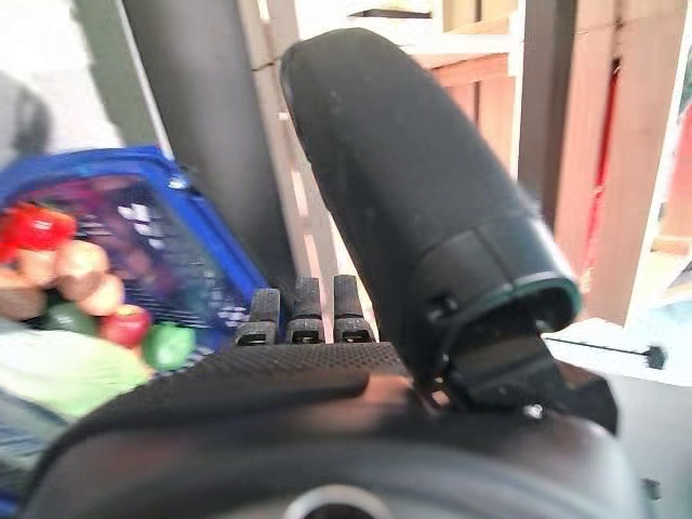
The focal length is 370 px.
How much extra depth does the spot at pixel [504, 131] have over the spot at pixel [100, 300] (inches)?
3.4 in
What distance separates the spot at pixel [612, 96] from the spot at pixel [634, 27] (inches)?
2.7 in
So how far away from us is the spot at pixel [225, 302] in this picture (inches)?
16.2 in
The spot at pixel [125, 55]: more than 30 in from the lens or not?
no
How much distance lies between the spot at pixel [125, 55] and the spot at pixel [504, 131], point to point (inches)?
22.0 in
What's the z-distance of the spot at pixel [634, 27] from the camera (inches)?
15.4 in
